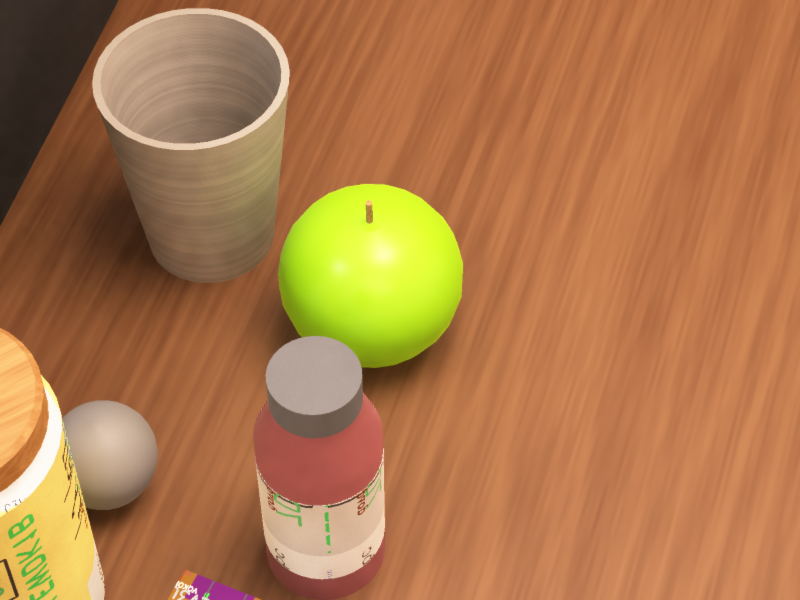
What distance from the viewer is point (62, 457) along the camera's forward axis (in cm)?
57.0

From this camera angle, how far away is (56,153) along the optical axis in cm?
78.1

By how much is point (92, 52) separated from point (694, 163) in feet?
0.867

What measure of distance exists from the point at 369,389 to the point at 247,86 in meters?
0.126

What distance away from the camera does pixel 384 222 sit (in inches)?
26.56

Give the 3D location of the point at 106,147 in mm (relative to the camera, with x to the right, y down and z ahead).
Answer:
(-123, -64, 783)

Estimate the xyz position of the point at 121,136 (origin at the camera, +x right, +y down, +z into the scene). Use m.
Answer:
(-0.099, -0.058, 0.669)

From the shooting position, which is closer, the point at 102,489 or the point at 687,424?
the point at 102,489

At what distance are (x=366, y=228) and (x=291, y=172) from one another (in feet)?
0.359

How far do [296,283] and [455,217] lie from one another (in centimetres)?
10.4

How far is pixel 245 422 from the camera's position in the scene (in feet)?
2.291

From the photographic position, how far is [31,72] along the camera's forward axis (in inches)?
28.32

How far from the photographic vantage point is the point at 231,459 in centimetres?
68.8

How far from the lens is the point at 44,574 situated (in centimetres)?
58.7

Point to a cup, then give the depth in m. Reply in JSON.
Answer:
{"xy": [192, 101], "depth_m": 0.732}

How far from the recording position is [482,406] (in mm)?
702

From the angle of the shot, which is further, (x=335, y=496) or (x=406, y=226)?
(x=406, y=226)

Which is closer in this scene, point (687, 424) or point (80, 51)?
point (687, 424)
